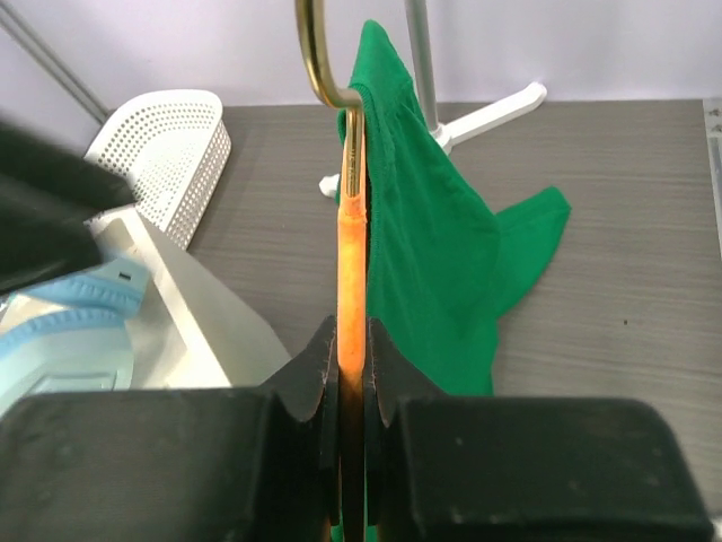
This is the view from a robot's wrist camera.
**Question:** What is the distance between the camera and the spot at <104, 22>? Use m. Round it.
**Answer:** 0.76

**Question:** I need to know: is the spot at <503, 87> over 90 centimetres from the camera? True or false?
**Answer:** False.

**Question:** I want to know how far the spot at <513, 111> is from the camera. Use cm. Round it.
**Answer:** 68

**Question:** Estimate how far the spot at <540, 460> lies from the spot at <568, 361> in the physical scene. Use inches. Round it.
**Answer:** 21

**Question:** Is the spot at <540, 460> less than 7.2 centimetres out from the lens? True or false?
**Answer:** True.

